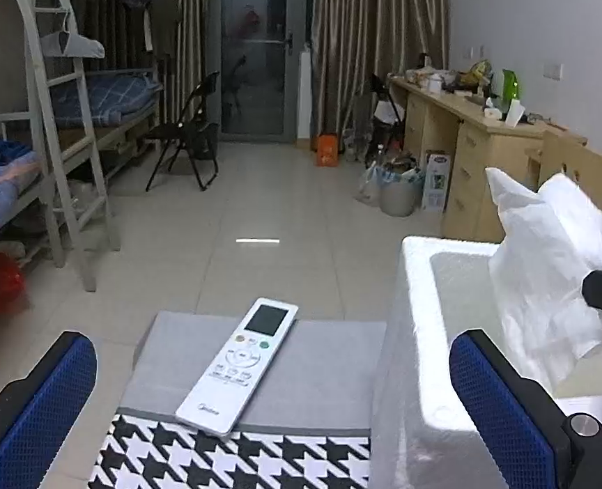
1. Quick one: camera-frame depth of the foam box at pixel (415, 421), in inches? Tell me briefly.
Somewhere near 7.2 inches.
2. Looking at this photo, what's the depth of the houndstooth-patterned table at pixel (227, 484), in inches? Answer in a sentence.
That's 11.5 inches.
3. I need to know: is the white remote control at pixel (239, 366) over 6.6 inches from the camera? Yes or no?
yes
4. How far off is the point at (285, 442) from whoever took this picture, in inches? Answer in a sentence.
I'd say 13.1 inches.
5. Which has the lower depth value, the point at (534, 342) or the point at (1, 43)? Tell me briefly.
Looks like the point at (534, 342).
